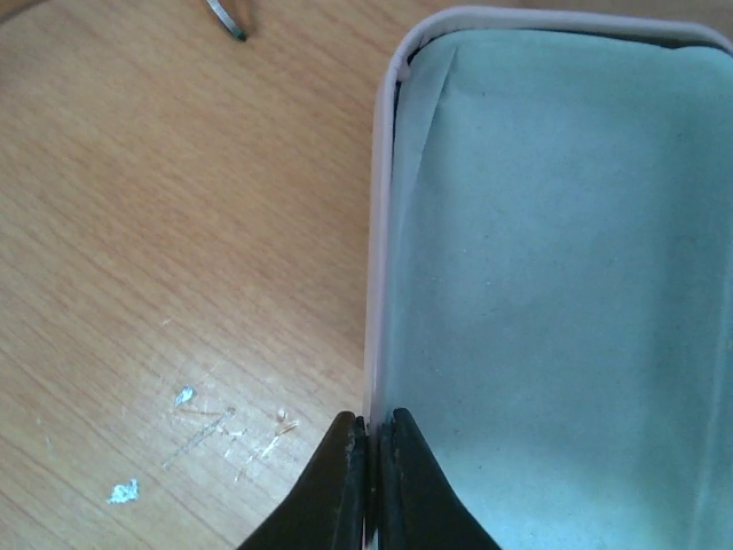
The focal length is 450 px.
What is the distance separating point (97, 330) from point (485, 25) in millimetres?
127

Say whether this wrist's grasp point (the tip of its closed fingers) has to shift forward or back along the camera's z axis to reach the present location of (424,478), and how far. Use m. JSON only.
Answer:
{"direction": "back", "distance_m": 0.031}

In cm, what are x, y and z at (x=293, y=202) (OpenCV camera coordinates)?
(-1.8, -1.8, 11.2)

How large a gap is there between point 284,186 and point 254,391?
0.055 metres

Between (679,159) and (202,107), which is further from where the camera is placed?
(202,107)

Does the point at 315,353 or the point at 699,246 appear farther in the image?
the point at 315,353

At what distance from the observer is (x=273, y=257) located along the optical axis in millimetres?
115

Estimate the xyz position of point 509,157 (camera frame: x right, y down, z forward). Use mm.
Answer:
(31, -25, 95)

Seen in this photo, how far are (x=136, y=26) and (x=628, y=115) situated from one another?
0.120 m

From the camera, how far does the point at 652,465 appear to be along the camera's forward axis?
0.101 m

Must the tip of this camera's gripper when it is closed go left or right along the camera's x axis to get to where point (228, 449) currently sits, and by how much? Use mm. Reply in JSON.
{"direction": "left", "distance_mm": 40}

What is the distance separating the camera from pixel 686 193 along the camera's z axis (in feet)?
0.303

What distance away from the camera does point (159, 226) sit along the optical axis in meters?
0.120

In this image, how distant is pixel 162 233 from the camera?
0.394 ft

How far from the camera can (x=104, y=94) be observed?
0.388ft

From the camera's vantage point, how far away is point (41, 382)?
13.4 centimetres

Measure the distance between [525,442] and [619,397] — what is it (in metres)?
0.023

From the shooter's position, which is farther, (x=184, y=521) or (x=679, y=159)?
(x=184, y=521)

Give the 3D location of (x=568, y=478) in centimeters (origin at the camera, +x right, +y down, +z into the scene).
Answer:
(4.7, 4.8, 10.4)

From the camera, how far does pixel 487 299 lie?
0.100 meters

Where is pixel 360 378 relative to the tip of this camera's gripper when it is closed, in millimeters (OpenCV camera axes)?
(-3, -6, 19)

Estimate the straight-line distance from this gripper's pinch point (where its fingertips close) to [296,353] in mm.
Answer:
31

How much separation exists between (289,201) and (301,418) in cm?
5.7

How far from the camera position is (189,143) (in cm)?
11.6

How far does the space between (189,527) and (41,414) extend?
57mm
